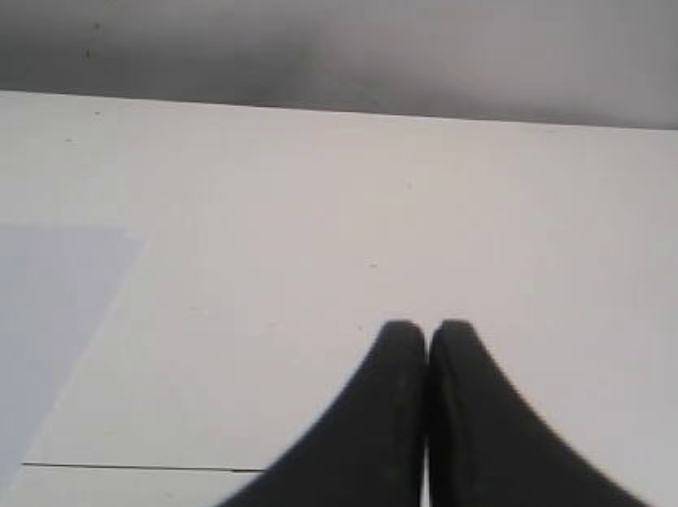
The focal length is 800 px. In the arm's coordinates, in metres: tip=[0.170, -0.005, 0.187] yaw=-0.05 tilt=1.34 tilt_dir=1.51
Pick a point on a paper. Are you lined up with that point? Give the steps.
Paper: pixel (2, 306)
Going straight down, the gripper lands: below the picture
Gap right in the picture ≈ -0.216 m
Gap up in the picture ≈ 0.266 m
Picture right, in the arm's axes = (cos(yaw), sin(yaw)) = (cos(-0.05), sin(-0.05)) = (0.999, -0.050)
Picture up, in the arm's axes = (-sin(yaw), cos(yaw)) = (0.050, 0.999)
Move = gap right × picture right + gap up × picture up = -0.216 × (0.999, -0.050) + 0.266 × (0.050, 0.999) = (-0.202, 0.277) m
Target = tip + move = (0.170, -0.005) + (-0.202, 0.277) = (-0.032, 0.272) m
Distance to move = √((-0.202)² + 0.277²) = 0.343 m
Lined up (within 0.02 m)? 0.343 ≥ 0.02, so no
